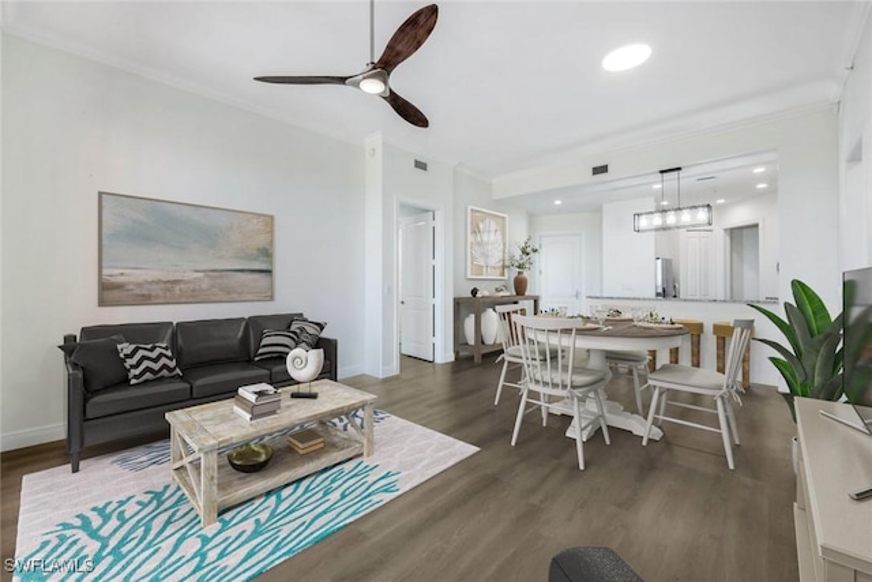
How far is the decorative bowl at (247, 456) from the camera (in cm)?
216.6
